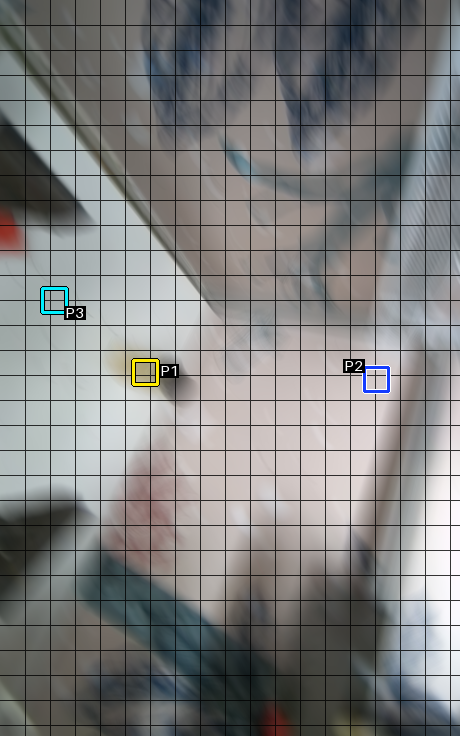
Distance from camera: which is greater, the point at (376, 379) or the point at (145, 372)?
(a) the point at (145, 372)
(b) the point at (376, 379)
(b) the point at (376, 379)
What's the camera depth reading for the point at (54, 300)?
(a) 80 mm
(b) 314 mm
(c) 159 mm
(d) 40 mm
(b) 314 mm
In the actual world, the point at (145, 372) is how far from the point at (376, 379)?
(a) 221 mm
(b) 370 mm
(b) 370 mm
